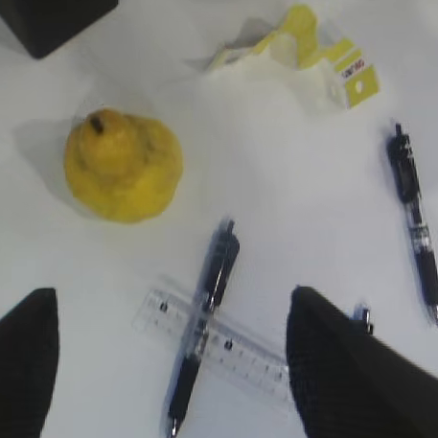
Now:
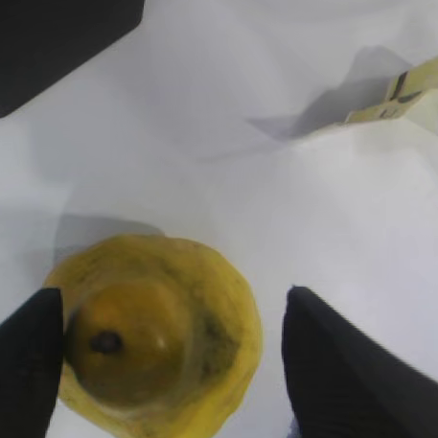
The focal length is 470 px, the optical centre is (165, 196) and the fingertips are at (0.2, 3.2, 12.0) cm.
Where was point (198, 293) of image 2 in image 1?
[144, 130]
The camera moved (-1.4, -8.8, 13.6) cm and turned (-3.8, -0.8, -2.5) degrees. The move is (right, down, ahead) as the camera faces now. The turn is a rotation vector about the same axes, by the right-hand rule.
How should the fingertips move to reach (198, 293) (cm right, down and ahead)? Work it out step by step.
In image 1: (144, 130)
Lens distortion: small
With the camera's turn undone = (144, 130) rotated by (3.8, 0.8, 2.5) degrees = (154, 97)
Parallax in y = 97 - 293 = -196 px
Pixels from centre = 97 - 196 = -99 px
Depth = (focal length * move down - pixels from centre * move ahead) / parallax = (470 * (-8.8) - (-99) * 13.6) / (-196) = (-4136 - (-1346.4)) / (-196) = -2789.6 / (-196) = 14.2 cm
Right of the camera = (x - centre x) * depth / focal length = (198 - 165) * 14.2 / 470 = 1.0 cm
Down from the camera = (y - centre y) * depth / focal length = (293 - 196) * 14.2 / 470 = 2.9 cm
Offset = (right, down, depth) - fingertips = (1.0, 2.9, 14.2) - (0.2, 3.2, 12.0) = (0.8, -0.3, 2.2) cm
Would the fingertips close on that exact spot? no
